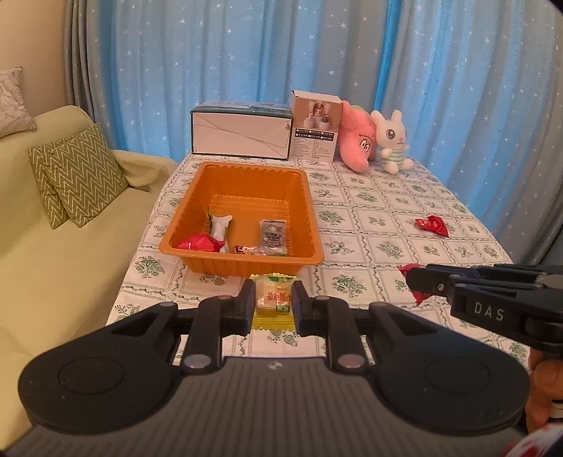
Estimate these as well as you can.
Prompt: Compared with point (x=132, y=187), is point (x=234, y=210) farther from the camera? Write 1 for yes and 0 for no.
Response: 0

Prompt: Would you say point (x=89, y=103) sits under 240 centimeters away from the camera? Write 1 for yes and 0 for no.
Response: 1

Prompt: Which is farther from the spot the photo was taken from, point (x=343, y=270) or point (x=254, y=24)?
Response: point (x=254, y=24)

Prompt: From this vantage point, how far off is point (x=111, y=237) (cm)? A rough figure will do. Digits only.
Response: 88

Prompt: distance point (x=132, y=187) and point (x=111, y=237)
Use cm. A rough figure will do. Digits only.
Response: 37

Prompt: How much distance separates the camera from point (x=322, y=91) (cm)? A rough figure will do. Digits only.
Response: 89

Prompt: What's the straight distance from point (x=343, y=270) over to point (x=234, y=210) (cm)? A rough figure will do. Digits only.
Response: 24

